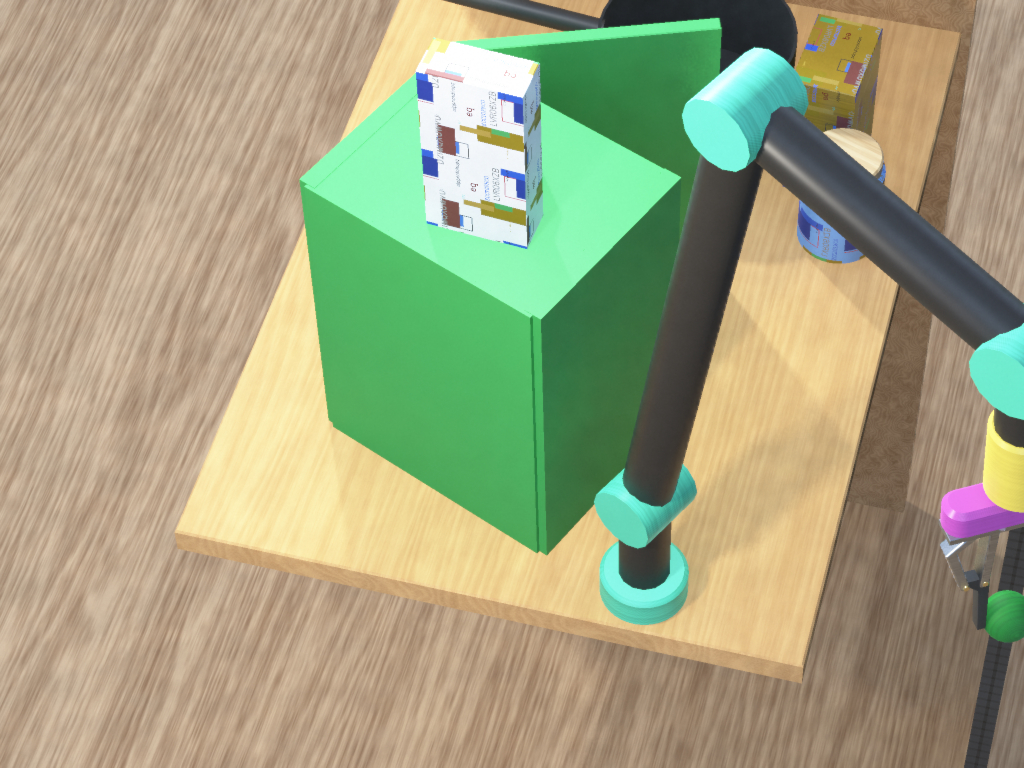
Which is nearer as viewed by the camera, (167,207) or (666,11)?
(666,11)

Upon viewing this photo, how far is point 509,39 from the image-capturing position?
2.555 metres

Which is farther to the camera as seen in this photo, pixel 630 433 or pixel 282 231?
pixel 282 231

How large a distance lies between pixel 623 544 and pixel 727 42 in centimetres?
70.8

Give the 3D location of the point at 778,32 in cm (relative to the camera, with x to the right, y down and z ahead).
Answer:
(27.2, -35.8, 292.6)

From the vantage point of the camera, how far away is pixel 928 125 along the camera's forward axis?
293.8cm

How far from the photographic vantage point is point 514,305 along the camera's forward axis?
7.754ft

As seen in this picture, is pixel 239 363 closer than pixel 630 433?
No

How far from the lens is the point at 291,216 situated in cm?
403.2

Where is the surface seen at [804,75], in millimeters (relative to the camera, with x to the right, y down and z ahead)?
(283, -298, 2775)

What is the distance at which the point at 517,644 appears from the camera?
3579mm

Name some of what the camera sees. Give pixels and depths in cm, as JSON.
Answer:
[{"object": "box", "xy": [481, 142], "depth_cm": 231.6}]

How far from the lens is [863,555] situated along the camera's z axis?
3650 mm

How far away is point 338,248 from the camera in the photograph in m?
2.484

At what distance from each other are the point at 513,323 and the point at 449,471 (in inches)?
11.17

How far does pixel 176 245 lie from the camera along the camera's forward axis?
4.004m

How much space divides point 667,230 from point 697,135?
45.7 centimetres

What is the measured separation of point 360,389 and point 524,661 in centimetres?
100.5
